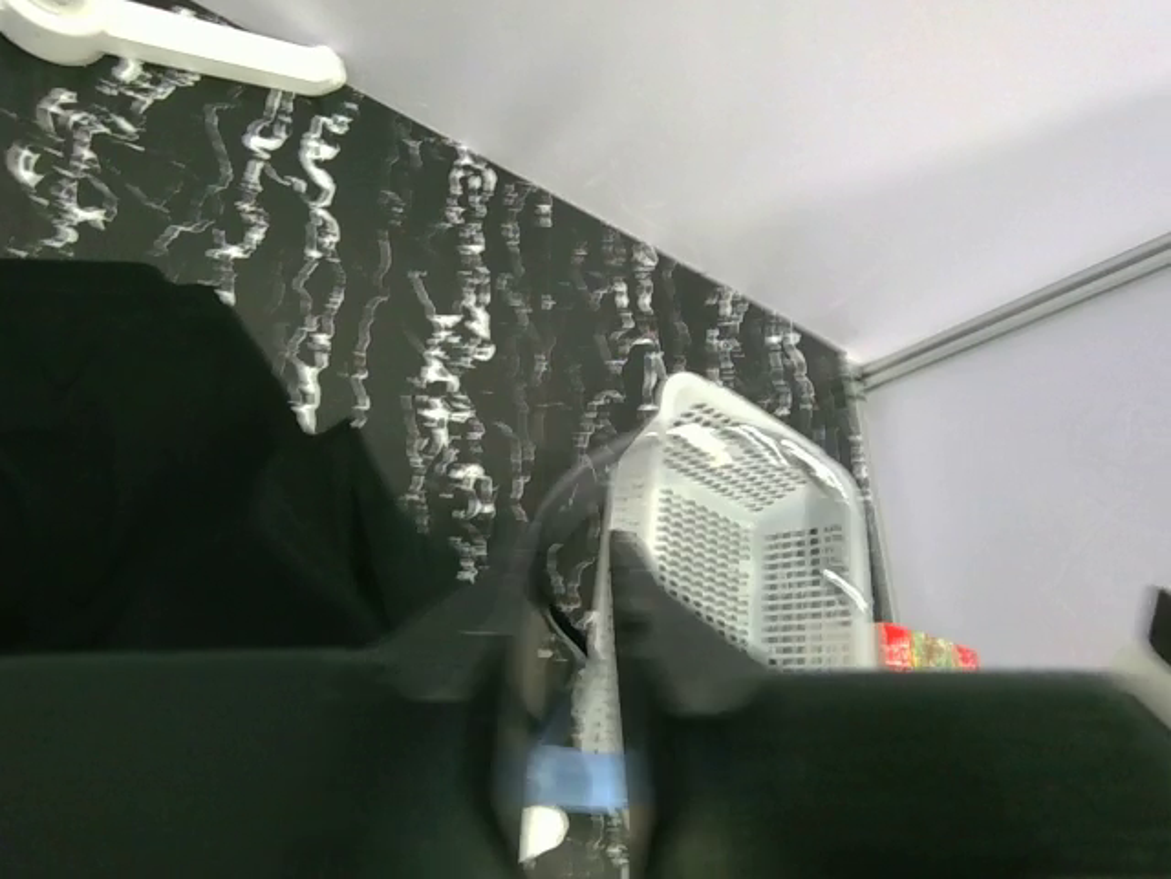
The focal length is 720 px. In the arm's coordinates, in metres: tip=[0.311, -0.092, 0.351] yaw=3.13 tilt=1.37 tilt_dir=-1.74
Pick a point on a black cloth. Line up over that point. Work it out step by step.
Black cloth: at (176, 513)
Going straight down, the gripper lands at: (197, 686)
Error right in the picture ≈ -0.032 m
Error up in the picture ≈ 0.094 m
Picture right, in the arm's axes = (cos(yaw), sin(yaw)) = (cos(3.13), sin(3.13)) = (-1.000, 0.012)
Picture up, in the arm's axes = (-sin(yaw), cos(yaw)) = (-0.012, -1.000)
Move = error right × picture right + error up × picture up = -0.032 × (-1.000, 0.012) + 0.094 × (-0.012, -1.000) = (0.031, -0.094) m
Goal = tip + move = (0.311, -0.092) + (0.031, -0.094) = (0.342, -0.186) m
Length of the move = √(0.031² + (-0.094)²) = 0.099 m
Lined up to begin with (within 0.02 m)? 0.099 ≥ 0.02, so no
